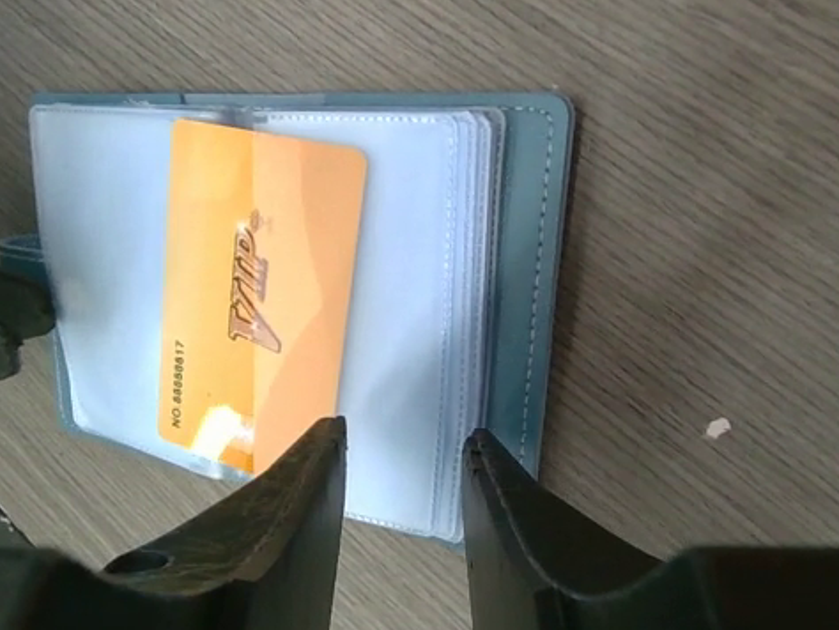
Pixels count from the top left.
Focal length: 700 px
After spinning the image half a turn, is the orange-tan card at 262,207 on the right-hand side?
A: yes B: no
A
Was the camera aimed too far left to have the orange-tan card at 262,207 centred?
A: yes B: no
B
